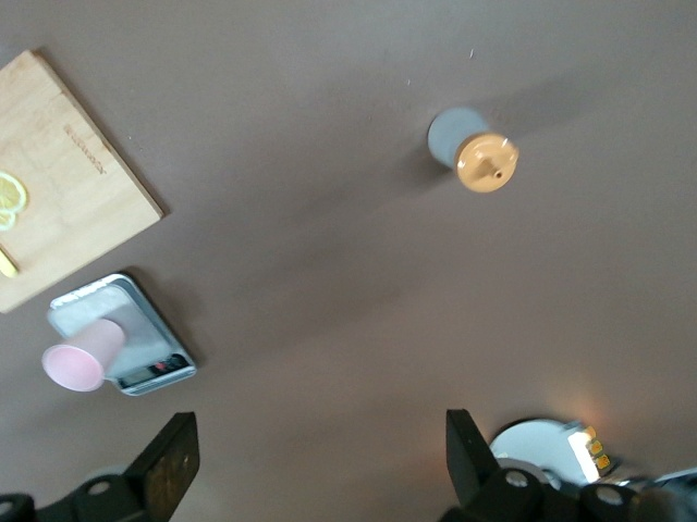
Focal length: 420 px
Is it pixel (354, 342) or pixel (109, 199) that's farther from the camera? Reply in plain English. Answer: Pixel (354, 342), I'd say.
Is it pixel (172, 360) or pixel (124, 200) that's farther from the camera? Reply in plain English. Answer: Pixel (172, 360), I'd say.
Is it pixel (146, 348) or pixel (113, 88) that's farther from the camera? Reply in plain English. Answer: Pixel (146, 348), I'd say.
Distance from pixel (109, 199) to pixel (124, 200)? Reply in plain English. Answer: I'd say 2.1 centimetres.
